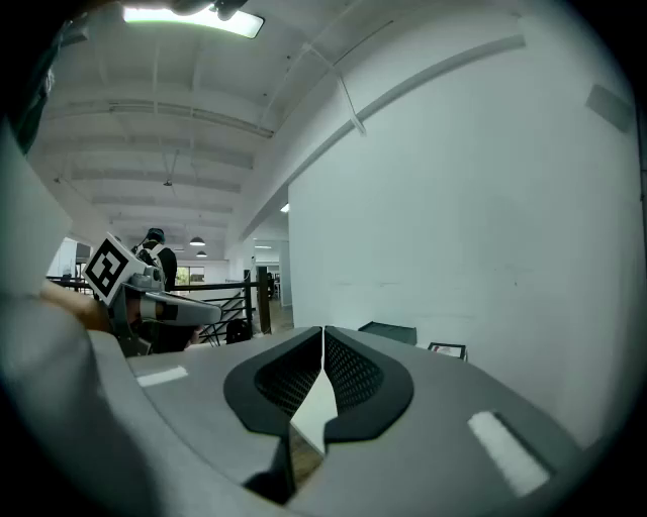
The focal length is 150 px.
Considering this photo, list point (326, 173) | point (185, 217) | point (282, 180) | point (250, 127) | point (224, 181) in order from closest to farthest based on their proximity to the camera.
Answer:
point (326, 173) → point (282, 180) → point (250, 127) → point (224, 181) → point (185, 217)

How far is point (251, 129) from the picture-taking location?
188.5 cm

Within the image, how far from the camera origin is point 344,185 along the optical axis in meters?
0.945

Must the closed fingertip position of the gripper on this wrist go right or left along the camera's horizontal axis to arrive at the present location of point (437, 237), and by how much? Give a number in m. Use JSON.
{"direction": "right", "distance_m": 0.465}

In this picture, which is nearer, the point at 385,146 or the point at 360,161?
the point at 385,146

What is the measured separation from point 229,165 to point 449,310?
413.4 cm

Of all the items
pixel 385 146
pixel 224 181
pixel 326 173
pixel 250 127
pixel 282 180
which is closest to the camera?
pixel 385 146

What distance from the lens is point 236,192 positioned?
12.741ft

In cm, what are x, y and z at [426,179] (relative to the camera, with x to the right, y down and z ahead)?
(44.9, -33.5, 56.1)

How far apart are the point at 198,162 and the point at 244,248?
2.705 metres

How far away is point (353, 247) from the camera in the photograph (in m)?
0.883

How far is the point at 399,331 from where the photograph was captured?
595 millimetres

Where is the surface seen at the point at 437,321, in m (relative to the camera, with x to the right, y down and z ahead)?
(0.464, 0.276, 0.515)

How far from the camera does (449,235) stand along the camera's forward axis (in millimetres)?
500

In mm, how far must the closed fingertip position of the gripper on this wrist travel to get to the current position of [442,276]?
629

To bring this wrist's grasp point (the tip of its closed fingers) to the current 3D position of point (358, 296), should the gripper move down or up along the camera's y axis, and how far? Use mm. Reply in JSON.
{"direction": "down", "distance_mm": 185}

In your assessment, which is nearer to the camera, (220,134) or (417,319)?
(417,319)

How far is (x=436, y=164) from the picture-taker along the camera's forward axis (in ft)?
1.700

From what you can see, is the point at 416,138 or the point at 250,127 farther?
the point at 250,127

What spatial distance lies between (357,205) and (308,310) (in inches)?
35.13

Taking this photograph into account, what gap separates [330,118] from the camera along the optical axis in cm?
101.3

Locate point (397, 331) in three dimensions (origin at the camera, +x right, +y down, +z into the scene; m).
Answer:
(0.328, 0.345, 0.602)

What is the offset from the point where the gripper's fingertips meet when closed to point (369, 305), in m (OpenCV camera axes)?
(0.249, 0.220, 0.675)

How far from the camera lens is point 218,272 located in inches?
197.63

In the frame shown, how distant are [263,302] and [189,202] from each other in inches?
183.04

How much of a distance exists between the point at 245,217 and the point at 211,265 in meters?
3.268

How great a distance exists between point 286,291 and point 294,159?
3.667 metres
